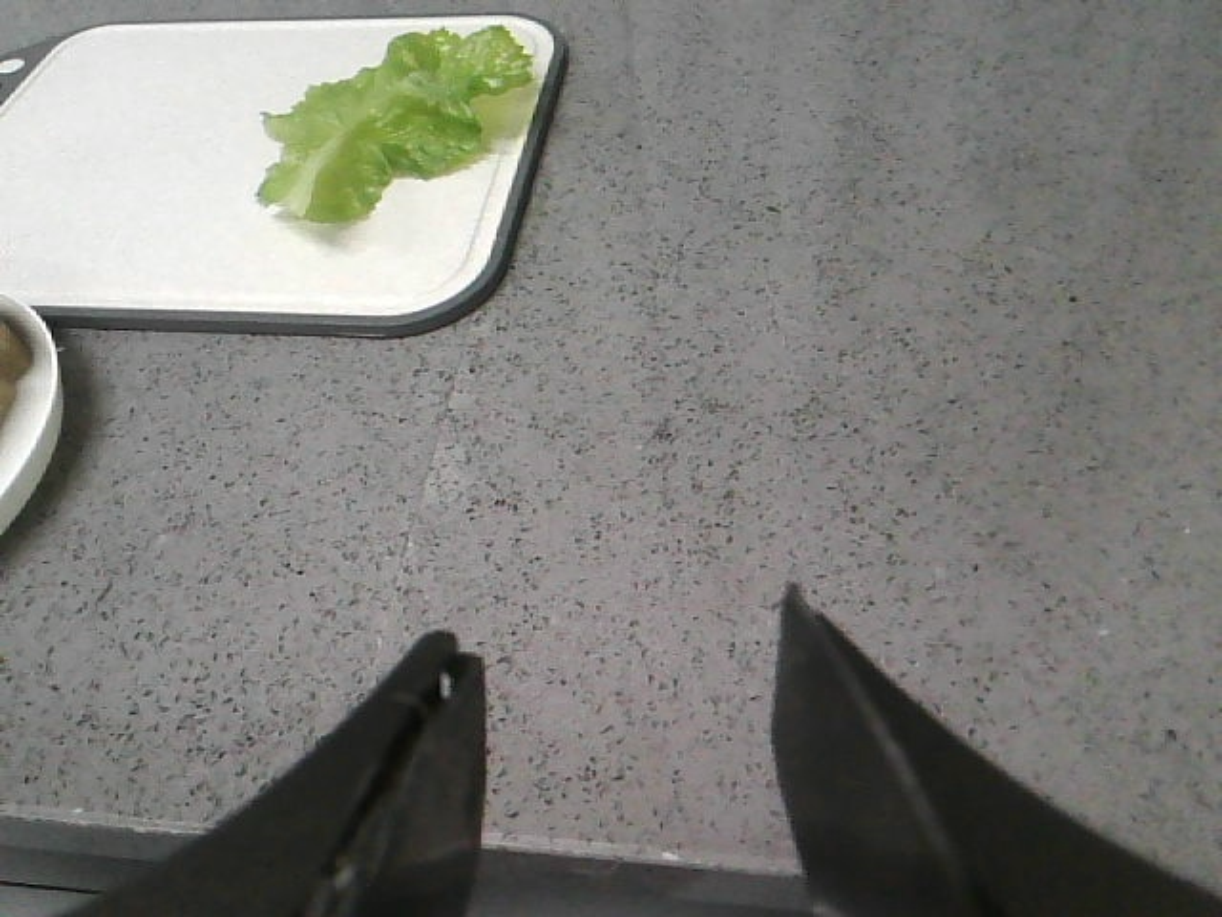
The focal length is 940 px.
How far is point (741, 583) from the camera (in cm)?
30.1
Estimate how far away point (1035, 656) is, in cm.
27.8
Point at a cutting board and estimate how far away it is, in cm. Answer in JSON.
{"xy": [138, 151], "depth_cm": 47.8}
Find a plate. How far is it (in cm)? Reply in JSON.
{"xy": [31, 421], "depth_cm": 36.1}
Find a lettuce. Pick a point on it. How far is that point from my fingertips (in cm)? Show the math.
Where the fingertips would meet: at (629, 694), depth ≈ 11.7 cm
Lettuce: at (371, 128), depth ≈ 44.5 cm
Ahead = object depth − fingertip depth = 44.5 − 11.7 = 32.8 cm
Right of the fingertips ≈ -11.3 cm
Down from the fingertips ≈ -17.7 cm
Distance = √(ahead² + right² + down²) = √(32.8² + (-11.3)² + (-17.7)²) = 38.9 cm
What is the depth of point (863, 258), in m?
0.389
